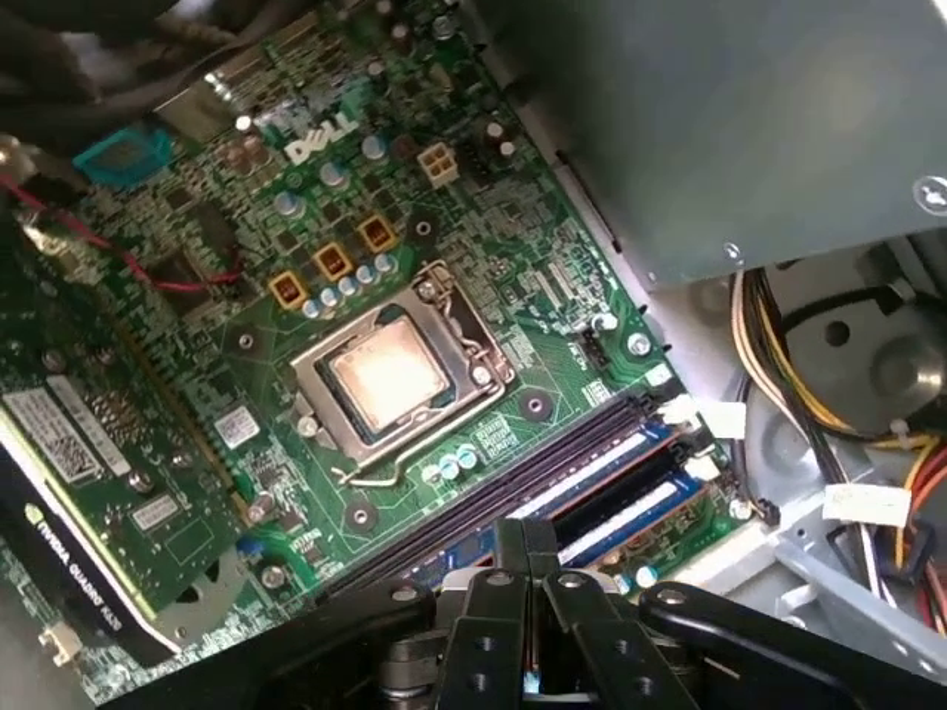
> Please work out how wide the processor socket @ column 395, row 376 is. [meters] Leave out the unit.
0.047
